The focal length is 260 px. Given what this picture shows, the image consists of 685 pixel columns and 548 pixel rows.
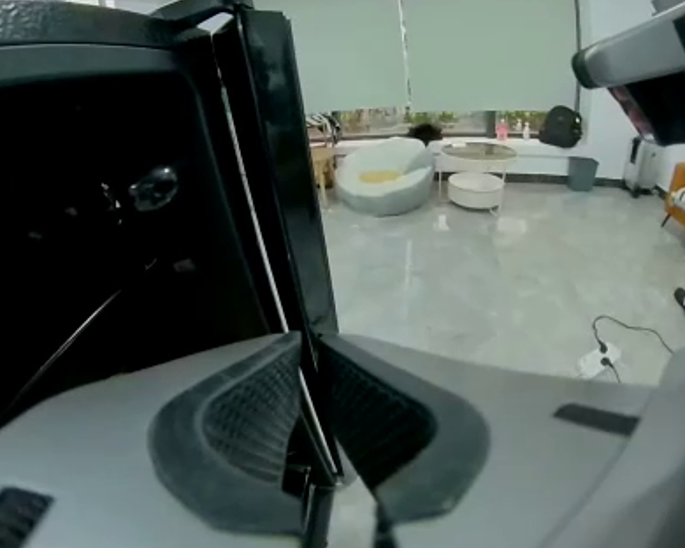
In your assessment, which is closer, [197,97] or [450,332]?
[197,97]

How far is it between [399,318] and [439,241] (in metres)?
0.73

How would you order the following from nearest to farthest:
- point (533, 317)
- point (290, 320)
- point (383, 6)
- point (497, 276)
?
point (290, 320)
point (533, 317)
point (497, 276)
point (383, 6)

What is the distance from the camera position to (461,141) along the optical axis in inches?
93.21

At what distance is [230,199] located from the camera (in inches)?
6.86

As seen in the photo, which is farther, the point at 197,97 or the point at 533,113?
the point at 533,113

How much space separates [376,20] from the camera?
1.83 meters

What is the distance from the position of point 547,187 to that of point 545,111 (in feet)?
2.65

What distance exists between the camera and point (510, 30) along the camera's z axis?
1647 mm

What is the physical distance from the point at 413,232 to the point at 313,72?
6.729ft

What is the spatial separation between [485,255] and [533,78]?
202.5 cm

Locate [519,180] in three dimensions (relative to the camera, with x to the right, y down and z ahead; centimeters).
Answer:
(185.2, -86.5, 240.5)

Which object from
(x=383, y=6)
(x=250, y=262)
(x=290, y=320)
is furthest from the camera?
(x=383, y=6)

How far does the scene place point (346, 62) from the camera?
7.104 ft

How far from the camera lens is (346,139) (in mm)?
2833

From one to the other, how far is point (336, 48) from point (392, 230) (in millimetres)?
2017

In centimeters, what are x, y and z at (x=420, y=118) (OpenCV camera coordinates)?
(89.6, -162.4, 250.2)

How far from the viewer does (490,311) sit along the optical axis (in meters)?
1.27

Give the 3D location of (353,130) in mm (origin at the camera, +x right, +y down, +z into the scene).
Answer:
(168, -1638, 2766)

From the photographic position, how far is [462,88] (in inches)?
83.97

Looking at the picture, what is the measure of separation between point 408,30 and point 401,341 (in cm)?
270.0

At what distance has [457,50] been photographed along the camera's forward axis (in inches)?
74.47

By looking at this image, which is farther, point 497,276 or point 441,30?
point 441,30
